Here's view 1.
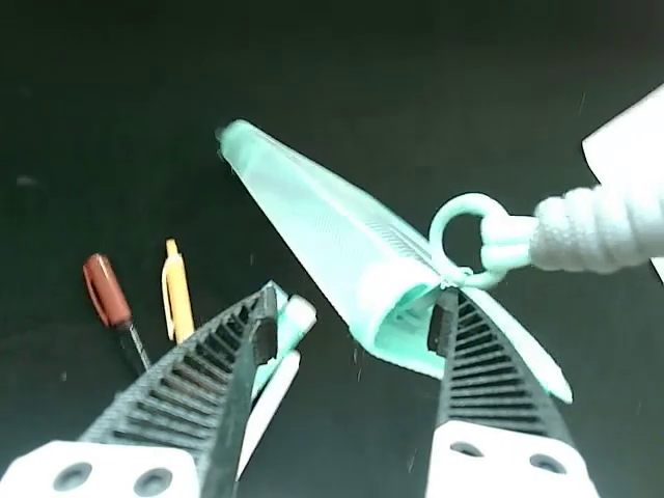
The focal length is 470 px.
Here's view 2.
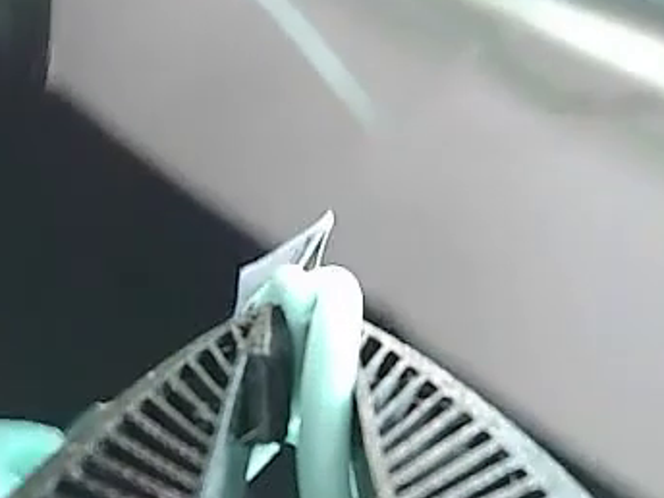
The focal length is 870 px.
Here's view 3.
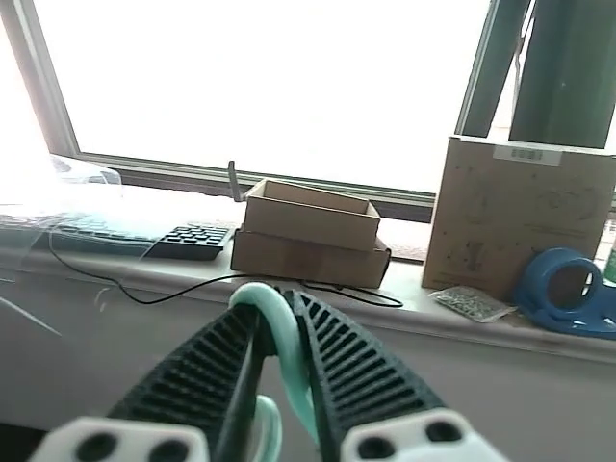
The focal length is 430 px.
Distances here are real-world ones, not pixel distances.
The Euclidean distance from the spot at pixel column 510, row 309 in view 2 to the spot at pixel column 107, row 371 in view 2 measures 11 in.
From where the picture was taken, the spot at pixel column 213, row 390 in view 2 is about 5 in away.
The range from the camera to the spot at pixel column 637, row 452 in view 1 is 10 in.
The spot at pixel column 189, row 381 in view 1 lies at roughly 3 in from the camera.
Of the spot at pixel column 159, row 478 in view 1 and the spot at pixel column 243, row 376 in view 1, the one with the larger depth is the spot at pixel column 243, row 376 in view 1.
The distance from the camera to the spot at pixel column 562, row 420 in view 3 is 22 in.
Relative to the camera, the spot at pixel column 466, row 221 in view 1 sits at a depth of 13 in.
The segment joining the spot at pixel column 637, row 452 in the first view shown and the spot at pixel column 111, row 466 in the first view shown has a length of 11 in.
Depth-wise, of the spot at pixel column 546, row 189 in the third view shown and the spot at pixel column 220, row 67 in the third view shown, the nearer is the spot at pixel column 546, row 189 in the third view shown.
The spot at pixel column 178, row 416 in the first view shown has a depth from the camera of 3 in.
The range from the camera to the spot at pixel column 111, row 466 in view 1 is 3 in.
